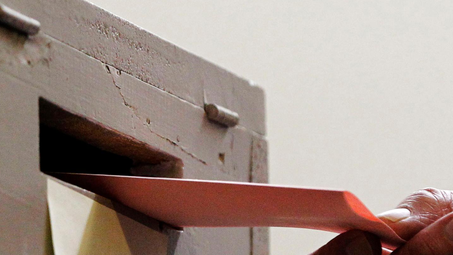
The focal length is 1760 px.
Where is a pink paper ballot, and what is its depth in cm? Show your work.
Position in the image: (237, 204)
Endpoints: (53, 173), (402, 241)
Apparent size = sqrt((402 - 53)^2 + (241 - 173)^2) = 356 px
Real size ≈ 12.2 cm
Depth = focal length * real size / apparent size = 1760 * 12.2 / 356 = 60.3 cm
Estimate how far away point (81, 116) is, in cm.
60.6
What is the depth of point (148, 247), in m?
0.642
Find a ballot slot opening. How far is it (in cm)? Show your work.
Position in the image: (97, 148)
Endpoints: (40, 132), (183, 172)
Apparent size = sqrt((183 - 40)^2 + (172 - 132)^2) = 148 px
Real size ≈ 5.7 cm
Depth = focal length * real size / apparent size = 1760 * 5.7 / 148 = 67.8 cm
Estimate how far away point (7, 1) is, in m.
0.568
